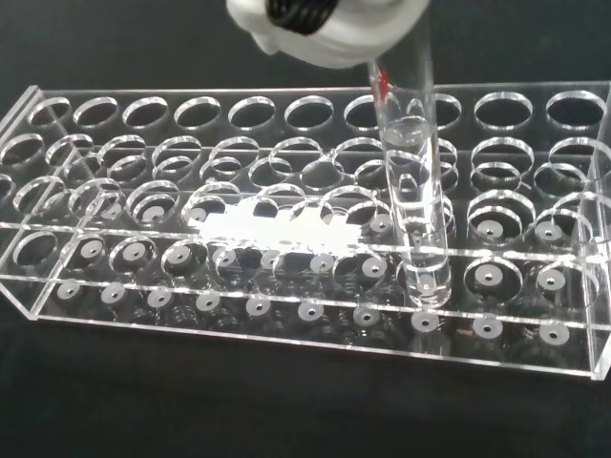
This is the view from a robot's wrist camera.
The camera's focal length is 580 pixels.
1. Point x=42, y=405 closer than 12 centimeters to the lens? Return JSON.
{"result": false}
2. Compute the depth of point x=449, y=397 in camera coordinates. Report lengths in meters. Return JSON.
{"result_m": 0.217}
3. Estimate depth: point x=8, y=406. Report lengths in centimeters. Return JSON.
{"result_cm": 24.5}
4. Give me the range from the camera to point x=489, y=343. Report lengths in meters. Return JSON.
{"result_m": 0.227}
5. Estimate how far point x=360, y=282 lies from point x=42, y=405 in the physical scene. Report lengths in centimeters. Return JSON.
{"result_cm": 14.2}
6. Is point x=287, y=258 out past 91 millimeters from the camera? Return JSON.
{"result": true}
